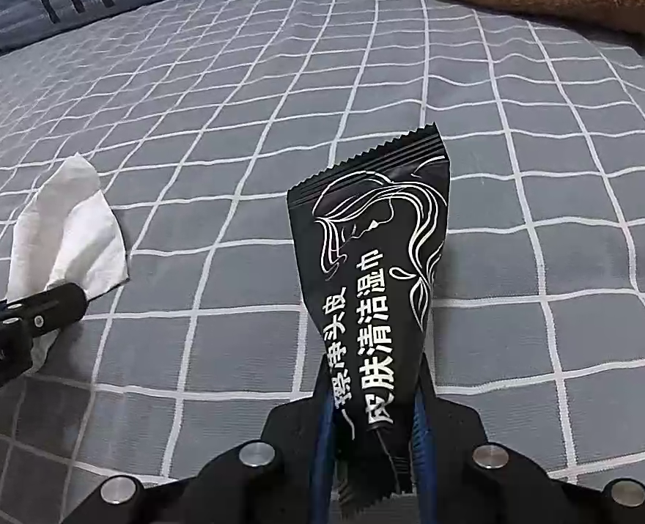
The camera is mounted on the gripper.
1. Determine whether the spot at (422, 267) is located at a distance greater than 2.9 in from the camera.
Yes
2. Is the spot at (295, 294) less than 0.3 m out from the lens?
Yes
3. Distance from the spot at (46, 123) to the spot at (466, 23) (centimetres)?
42.8 cm
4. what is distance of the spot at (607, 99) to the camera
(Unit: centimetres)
24.8 cm
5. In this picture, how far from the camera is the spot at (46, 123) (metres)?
0.389 m
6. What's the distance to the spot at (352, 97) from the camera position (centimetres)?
29.2 cm
